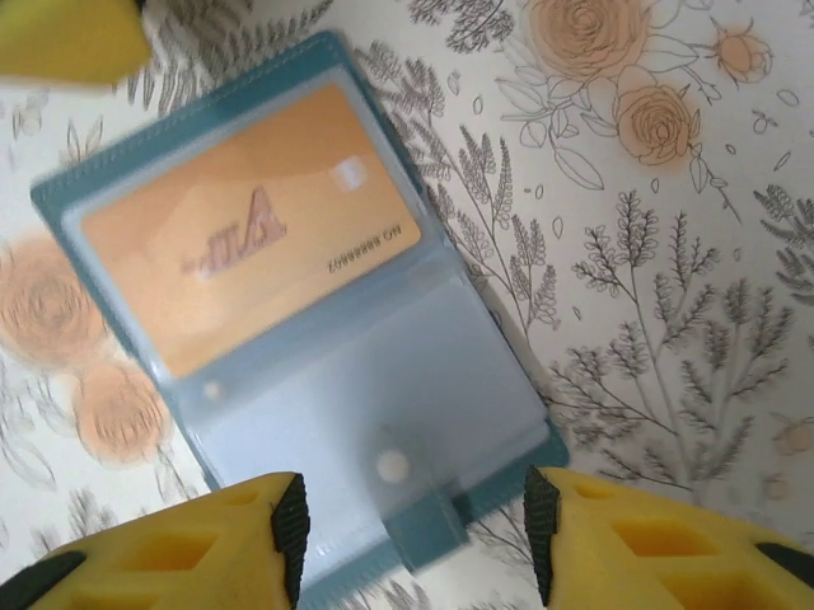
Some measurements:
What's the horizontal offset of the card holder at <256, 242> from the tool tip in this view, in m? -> Left 0.046m.
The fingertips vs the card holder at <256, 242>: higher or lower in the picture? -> Lower.
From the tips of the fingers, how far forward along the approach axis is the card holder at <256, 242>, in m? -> 0.072m.
